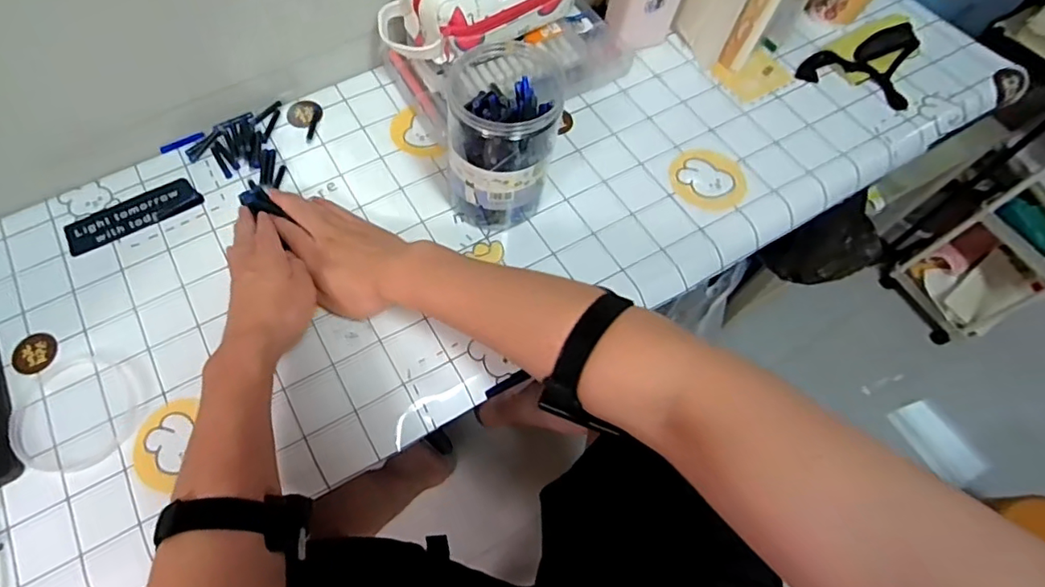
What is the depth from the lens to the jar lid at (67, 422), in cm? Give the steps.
Edge pixels: (12, 417), (137, 417)
Physical span across the line of sight: about 11.0 cm
Span in the image = 137 - 12 = 125 px
Focal length: about 560 px
Distance from the camera = focal length * physical span / span in the image = 560 * 11.0 / 125 = 49.3 cm
